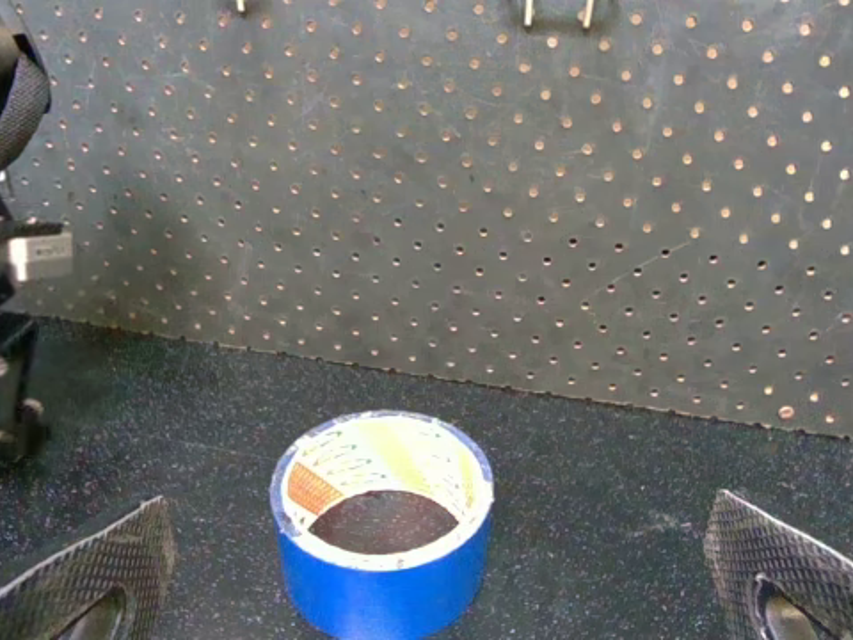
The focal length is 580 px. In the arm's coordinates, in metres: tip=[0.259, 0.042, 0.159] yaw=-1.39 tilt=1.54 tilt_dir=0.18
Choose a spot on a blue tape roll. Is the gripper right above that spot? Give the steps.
Blue tape roll: at (386, 523)
Spot straight below the gripper: below the image
Error right in the image ≈ -0.022 m
Error up in the image ≈ 0.126 m
Image right, in the arm's axes = (cos(yaw), sin(yaw)) = (cos(-1.39), sin(-1.39)) = (0.180, -0.984)
Image up, in the arm's axes = (-sin(yaw), cos(yaw)) = (0.984, 0.180)
Move = error right * image right + error up * image up = -0.022 * (0.180, -0.984) + 0.126 * (0.984, 0.180) = (0.120, 0.044) m
Goal = tip + move = (0.259, 0.042) + (0.120, 0.044) = (0.379, 0.086) m
Distance to move = sqrt(0.120^2 + 0.044^2) = 0.128 m
Lined up (within 0.02 m)? 0.128 >= 0.02, so no
